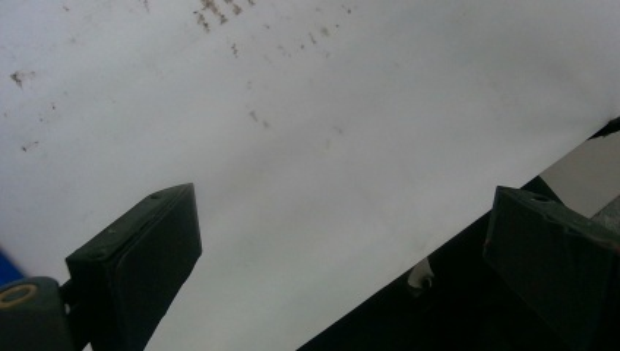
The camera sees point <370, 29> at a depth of 0.224 m.
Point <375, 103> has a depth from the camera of 0.230 m.
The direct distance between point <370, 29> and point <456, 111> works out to 0.090 m.
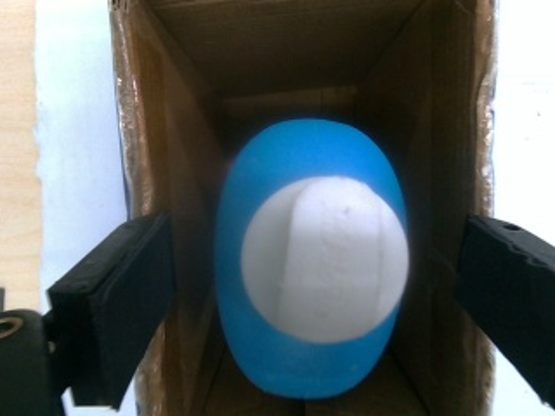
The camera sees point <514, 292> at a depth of 0.072 m.
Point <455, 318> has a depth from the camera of 0.109 m.
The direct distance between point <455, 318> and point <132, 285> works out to 0.089 m.
